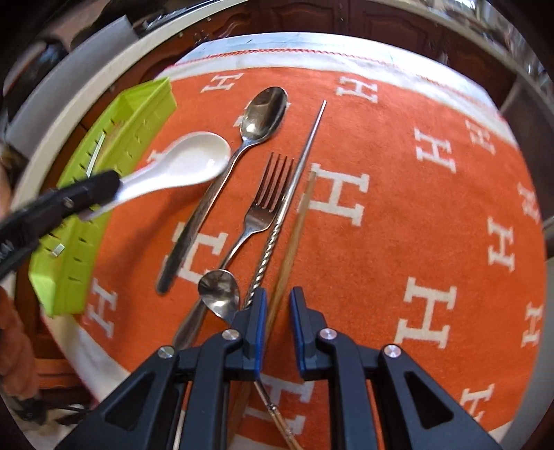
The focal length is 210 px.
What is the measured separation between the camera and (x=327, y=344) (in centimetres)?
7.3

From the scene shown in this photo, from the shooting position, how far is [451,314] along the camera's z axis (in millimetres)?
107

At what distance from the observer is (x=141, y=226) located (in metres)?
0.163

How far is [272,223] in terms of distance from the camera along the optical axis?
0.480ft

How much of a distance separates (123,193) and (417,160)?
231mm

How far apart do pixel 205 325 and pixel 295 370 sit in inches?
2.63

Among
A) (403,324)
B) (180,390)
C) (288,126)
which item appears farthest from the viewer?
(288,126)

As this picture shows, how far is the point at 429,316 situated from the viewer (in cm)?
11.1

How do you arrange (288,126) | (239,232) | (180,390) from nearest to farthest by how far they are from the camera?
(180,390) → (239,232) → (288,126)

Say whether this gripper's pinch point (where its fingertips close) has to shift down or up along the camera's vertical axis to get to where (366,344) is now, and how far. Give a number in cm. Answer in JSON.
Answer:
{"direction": "down", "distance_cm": 3.0}

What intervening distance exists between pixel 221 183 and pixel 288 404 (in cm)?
16.9

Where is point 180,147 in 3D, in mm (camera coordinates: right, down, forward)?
(-76, -71, 142)

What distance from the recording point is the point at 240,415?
106 mm

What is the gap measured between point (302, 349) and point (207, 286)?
0.077 m

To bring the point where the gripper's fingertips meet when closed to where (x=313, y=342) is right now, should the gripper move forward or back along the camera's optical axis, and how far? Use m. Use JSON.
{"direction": "back", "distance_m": 0.053}

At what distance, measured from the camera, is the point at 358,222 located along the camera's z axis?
0.139m

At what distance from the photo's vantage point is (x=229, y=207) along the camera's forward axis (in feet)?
0.510

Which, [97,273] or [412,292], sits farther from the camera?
[97,273]

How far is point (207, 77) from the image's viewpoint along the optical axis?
0.233 meters

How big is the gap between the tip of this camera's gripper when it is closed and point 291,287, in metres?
0.010

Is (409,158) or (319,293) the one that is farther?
(409,158)

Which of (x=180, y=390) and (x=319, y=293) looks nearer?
(x=180, y=390)

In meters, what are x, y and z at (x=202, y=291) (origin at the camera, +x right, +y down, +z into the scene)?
(-0.047, 0.033, 0.125)

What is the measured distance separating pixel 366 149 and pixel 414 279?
111 millimetres

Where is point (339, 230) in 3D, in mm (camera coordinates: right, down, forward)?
(41, -6, 139)

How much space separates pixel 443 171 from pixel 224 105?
23.5 cm

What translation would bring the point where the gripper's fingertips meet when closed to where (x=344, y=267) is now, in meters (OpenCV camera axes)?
(0.042, -0.018, 0.002)
